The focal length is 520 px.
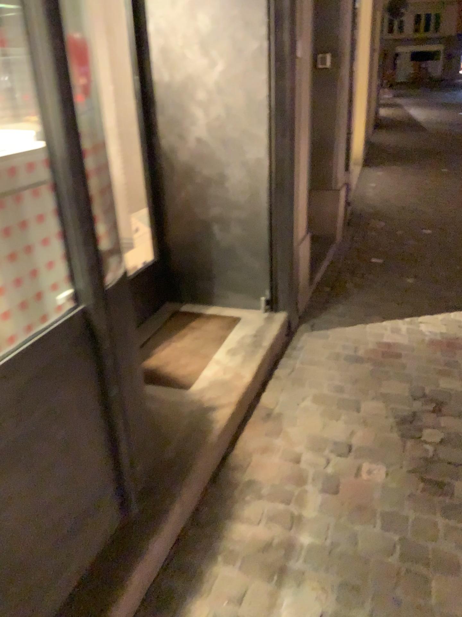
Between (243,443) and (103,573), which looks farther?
(243,443)

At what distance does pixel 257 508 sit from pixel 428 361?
130 cm

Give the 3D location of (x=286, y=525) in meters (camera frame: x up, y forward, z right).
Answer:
(-0.71, 1.64, 0.18)

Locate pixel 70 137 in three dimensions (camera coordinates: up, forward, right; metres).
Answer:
(0.36, 1.13, -0.35)

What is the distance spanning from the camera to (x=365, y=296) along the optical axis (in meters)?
3.33

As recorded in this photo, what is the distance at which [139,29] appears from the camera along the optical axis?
2432 millimetres

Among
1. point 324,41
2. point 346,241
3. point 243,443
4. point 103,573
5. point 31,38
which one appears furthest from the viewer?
point 346,241

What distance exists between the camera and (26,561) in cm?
116

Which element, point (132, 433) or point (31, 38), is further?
point (132, 433)

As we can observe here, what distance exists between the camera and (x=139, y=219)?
2.79m

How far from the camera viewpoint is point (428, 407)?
222 centimetres

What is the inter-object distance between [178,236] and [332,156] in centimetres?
190

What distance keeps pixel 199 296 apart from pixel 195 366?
670mm

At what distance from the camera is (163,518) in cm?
155

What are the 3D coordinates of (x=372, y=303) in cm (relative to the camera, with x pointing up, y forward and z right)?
(-1, 322, 89)

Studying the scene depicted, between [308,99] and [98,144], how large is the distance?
6.26ft

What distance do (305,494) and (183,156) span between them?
171 centimetres

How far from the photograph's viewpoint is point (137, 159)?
8.79 feet

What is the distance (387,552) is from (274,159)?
176 cm

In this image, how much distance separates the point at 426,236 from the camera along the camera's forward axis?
14.9 ft

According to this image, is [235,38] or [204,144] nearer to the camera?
[235,38]

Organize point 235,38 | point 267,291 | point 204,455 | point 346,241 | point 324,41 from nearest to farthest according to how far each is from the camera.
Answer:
point 204,455
point 235,38
point 267,291
point 324,41
point 346,241

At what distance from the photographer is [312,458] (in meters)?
1.93
